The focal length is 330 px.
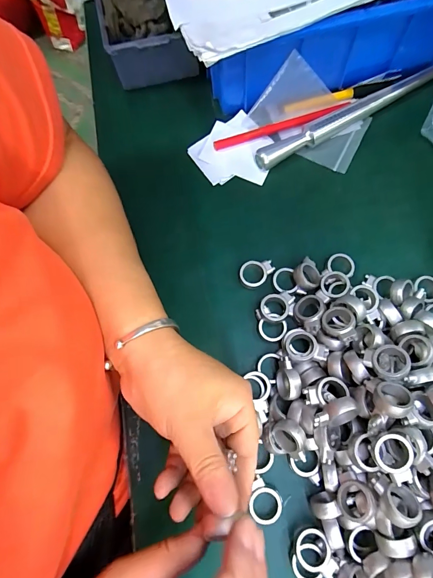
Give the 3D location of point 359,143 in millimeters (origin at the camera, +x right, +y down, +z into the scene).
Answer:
(156, -156, 353)

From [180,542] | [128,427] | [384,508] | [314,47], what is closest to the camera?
[180,542]

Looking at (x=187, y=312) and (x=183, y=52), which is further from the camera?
(x=183, y=52)

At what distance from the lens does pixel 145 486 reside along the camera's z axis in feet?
0.89

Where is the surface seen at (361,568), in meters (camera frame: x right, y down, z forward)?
(0.105, 0.200, 0.224)

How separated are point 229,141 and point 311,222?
12.4 cm

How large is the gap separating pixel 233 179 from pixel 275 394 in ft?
0.73

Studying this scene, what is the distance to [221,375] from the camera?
20.8 cm

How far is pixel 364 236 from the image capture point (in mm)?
323

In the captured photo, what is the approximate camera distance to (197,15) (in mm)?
305

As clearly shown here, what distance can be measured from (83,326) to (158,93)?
1.046ft

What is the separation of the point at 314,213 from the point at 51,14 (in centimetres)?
184.6

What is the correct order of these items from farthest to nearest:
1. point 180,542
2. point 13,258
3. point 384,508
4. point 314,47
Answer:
point 314,47, point 384,508, point 180,542, point 13,258

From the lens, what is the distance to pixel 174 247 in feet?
1.07

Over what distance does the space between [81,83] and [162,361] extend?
1975mm

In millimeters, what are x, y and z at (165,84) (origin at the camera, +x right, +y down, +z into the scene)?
(-59, -237, 396)

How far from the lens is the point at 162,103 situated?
397 millimetres

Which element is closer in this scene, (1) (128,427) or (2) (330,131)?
(1) (128,427)

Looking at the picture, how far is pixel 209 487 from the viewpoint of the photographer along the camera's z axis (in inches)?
7.02

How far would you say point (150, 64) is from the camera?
0.37 meters

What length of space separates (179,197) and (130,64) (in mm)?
152

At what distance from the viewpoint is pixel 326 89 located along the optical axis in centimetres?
36.0

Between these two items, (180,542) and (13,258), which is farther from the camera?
(180,542)
